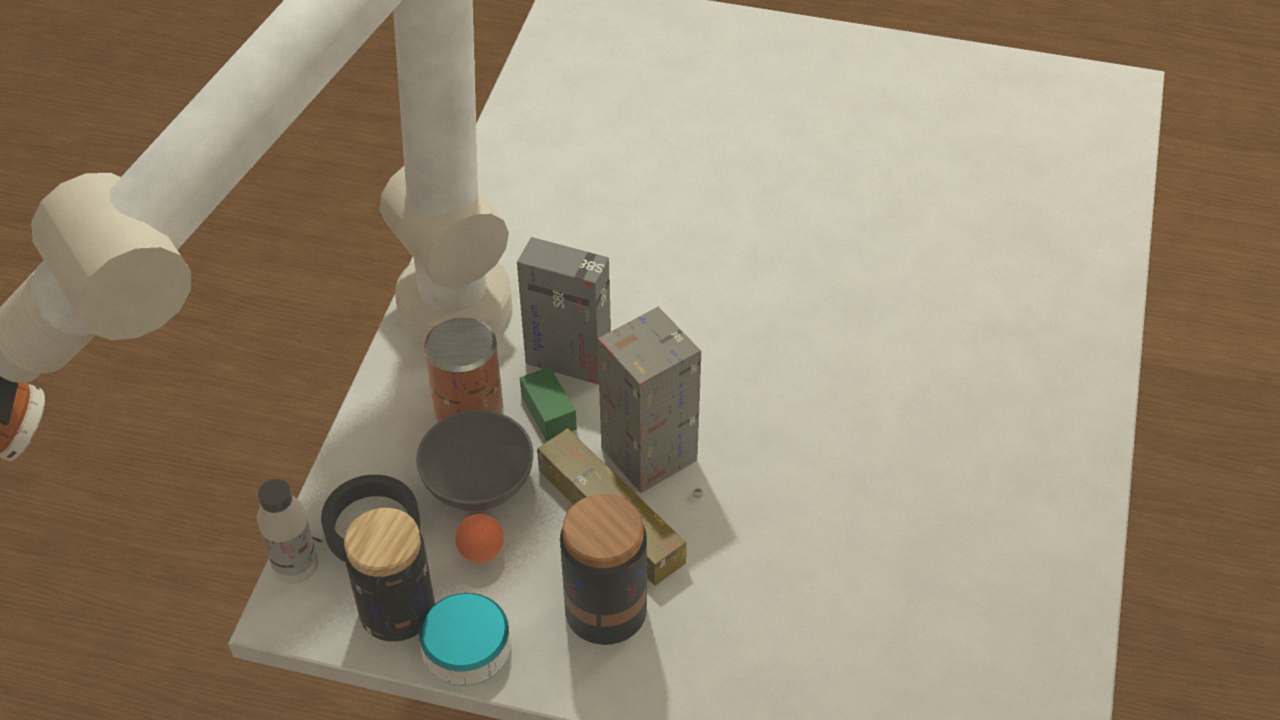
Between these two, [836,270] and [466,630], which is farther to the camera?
[836,270]

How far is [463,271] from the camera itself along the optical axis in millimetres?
1756

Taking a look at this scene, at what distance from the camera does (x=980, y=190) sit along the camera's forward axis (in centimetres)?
199.1

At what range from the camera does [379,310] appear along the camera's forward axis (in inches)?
113.66

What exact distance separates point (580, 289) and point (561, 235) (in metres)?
0.27

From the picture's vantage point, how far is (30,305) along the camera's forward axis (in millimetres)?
1416

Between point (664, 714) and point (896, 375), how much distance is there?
18.98 inches

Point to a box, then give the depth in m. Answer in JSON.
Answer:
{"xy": [597, 477], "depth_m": 1.671}

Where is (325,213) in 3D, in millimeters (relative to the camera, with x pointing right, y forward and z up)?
(-576, 3042, 268)

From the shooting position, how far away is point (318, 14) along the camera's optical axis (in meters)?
1.42

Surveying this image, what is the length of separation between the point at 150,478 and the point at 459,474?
1114 mm

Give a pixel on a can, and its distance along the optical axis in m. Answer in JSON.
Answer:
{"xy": [463, 367], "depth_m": 1.673}

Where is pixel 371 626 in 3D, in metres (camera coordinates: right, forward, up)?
(-0.255, 1.576, -0.253)

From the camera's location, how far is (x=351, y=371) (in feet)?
9.18

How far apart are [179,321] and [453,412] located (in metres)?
1.30

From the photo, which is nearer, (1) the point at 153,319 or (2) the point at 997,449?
(1) the point at 153,319

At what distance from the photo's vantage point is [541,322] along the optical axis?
1.75m

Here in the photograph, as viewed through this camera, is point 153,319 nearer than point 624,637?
Yes

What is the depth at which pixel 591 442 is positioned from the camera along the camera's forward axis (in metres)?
1.75
